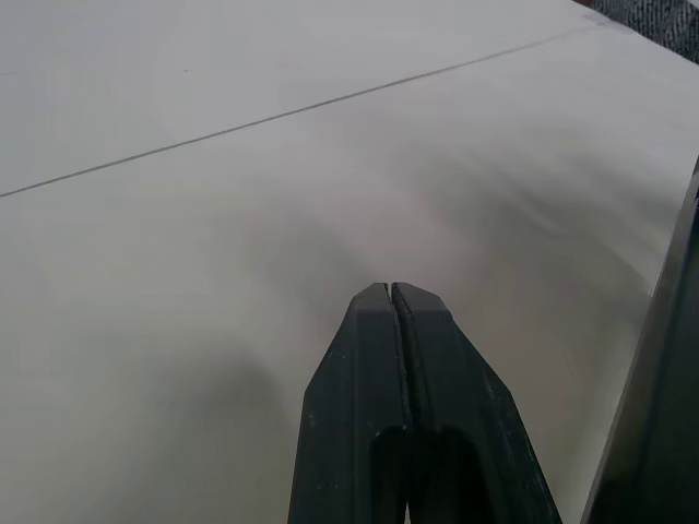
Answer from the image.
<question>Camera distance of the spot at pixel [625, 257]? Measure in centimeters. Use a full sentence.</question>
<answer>The camera sees the spot at pixel [625, 257] at a depth of 21.0 centimetres.</answer>
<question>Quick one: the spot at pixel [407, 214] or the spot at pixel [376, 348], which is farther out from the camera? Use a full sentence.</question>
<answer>Given the spot at pixel [376, 348] and the spot at pixel [407, 214], the farther one from the lens is the spot at pixel [407, 214].</answer>
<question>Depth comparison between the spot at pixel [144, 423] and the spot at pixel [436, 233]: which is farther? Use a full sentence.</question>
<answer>As for the spot at pixel [144, 423] and the spot at pixel [436, 233], the farther away is the spot at pixel [436, 233].</answer>
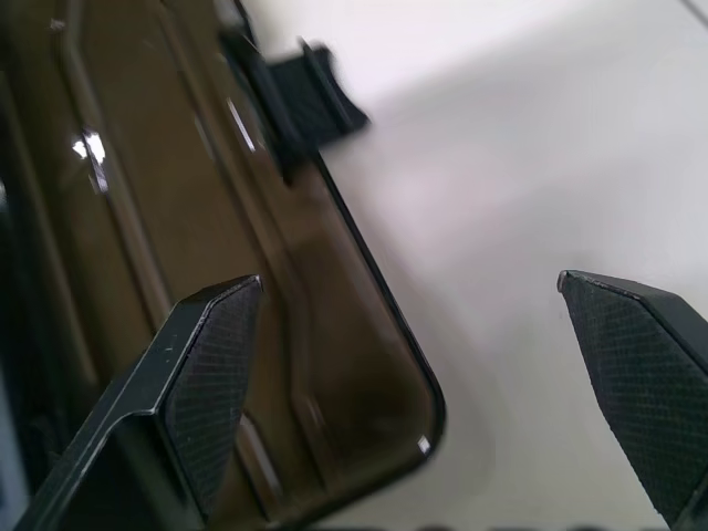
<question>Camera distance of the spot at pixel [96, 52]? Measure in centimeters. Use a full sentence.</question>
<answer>The camera sees the spot at pixel [96, 52] at a depth of 13.8 centimetres.</answer>
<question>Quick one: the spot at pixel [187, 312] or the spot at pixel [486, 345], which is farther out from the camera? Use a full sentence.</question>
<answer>Given the spot at pixel [486, 345] and the spot at pixel [187, 312], the farther one from the lens is the spot at pixel [486, 345].</answer>
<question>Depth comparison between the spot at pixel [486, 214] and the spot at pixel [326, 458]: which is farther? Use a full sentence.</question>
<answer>As for the spot at pixel [486, 214] and the spot at pixel [326, 458], the farther away is the spot at pixel [486, 214].</answer>
